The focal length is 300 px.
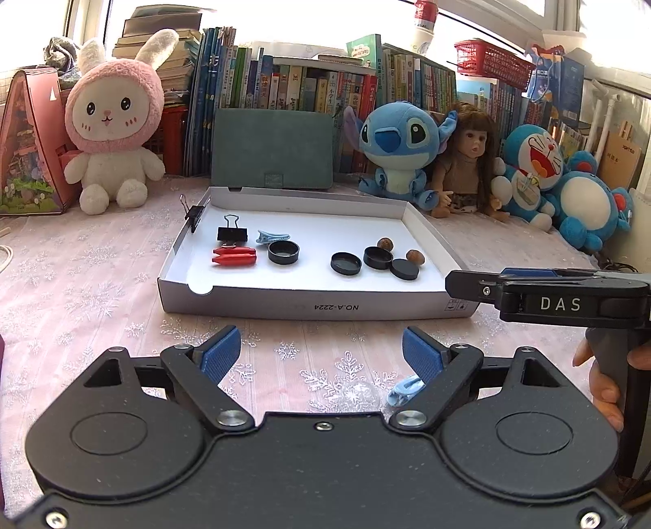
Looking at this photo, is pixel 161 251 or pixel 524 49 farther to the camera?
pixel 524 49

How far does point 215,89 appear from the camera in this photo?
0.471 meters

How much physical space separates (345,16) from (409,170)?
513mm

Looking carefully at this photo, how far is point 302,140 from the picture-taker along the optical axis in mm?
525

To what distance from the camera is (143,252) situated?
0.303 m

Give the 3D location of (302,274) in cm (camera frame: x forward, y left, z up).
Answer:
(31.7, 2.2, -1.9)

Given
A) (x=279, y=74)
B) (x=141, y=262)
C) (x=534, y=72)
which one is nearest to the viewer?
(x=141, y=262)

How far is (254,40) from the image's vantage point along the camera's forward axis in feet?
2.028

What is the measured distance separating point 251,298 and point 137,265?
0.151 meters

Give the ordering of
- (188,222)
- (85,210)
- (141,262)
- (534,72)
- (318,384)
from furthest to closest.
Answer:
(534,72)
(85,210)
(188,222)
(141,262)
(318,384)

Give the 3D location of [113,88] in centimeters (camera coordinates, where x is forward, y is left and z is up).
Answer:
(30.3, 29.7, 23.7)

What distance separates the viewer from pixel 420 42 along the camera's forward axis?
604mm

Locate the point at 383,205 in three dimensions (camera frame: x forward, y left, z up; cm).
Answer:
(46.3, -9.4, 7.8)

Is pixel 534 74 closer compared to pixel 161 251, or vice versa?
pixel 161 251

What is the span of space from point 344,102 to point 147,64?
0.390 metres

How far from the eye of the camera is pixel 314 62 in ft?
1.655

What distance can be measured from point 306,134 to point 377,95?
0.195 m

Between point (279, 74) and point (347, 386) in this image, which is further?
point (279, 74)

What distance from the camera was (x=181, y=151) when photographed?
512 mm

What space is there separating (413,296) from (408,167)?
1.070ft

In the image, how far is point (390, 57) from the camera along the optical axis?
22.03 inches

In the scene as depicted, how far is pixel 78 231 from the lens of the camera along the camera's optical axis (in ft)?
1.031

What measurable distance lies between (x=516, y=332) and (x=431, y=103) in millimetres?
572
